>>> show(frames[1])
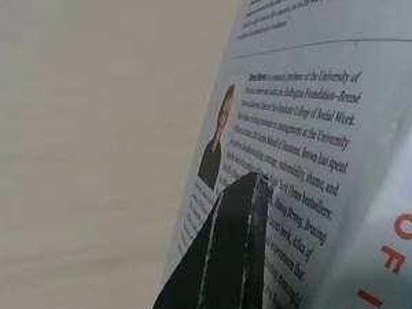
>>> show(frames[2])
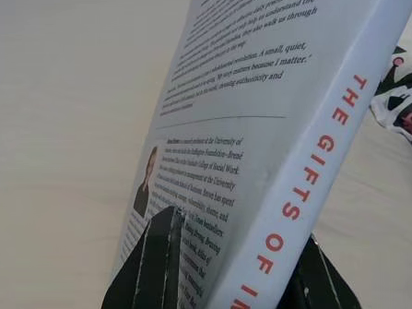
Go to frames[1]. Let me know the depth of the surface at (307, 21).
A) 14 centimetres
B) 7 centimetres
A
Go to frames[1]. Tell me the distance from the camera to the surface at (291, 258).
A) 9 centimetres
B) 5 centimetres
A
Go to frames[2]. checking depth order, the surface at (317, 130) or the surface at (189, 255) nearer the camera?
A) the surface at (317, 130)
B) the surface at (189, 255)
A
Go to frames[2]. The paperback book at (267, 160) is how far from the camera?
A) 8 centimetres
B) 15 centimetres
A
